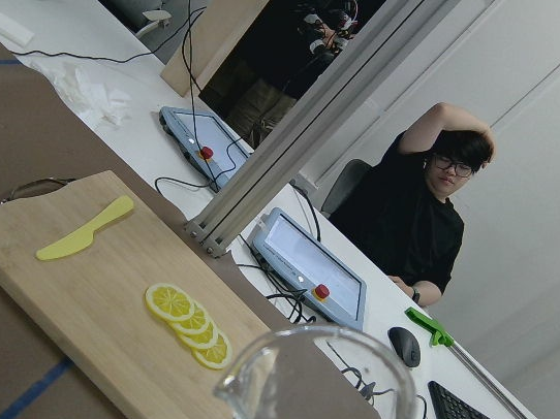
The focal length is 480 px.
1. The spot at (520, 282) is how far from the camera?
The camera is 2.54 m from the spot at (520, 282).
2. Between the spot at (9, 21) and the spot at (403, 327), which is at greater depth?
The spot at (403, 327) is the farther one.
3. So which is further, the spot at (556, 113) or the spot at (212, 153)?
The spot at (556, 113) is deeper.
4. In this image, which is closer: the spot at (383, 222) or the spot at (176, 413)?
The spot at (176, 413).
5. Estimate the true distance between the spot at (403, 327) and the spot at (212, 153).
roughly 0.66 m
